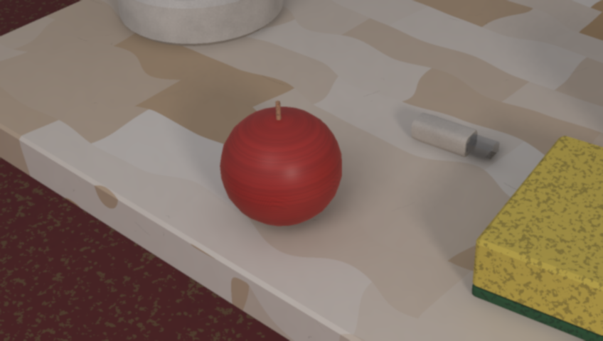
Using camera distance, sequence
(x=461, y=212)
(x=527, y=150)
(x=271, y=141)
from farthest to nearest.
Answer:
(x=527, y=150) > (x=461, y=212) > (x=271, y=141)

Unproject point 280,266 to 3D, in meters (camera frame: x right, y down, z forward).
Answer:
(-0.011, 0.049, 0.515)

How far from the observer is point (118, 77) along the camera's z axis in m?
0.68

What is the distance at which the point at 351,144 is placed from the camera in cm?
60.2

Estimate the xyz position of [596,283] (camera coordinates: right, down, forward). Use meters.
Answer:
(0.130, 0.050, 0.446)

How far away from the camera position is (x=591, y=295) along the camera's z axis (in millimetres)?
449

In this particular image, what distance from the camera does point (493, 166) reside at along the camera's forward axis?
0.58 metres

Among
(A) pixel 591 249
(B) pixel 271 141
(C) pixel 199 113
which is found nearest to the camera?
(A) pixel 591 249

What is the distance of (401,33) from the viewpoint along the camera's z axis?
71.1cm

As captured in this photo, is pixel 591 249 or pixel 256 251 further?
pixel 256 251

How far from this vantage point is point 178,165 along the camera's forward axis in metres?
0.59

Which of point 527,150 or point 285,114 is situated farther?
point 527,150

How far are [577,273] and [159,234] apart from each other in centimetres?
22.5

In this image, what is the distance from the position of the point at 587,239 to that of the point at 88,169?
0.28m

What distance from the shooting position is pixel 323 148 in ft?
1.69

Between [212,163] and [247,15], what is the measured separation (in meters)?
0.15

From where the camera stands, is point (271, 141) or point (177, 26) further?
point (177, 26)

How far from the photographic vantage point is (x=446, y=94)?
0.64m

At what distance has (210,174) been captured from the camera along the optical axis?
582 mm

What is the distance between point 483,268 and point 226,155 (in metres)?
0.14

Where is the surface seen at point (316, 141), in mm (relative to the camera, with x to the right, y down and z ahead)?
(8, -15, 512)

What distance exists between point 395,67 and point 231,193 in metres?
0.20

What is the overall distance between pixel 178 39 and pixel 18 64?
0.11 metres
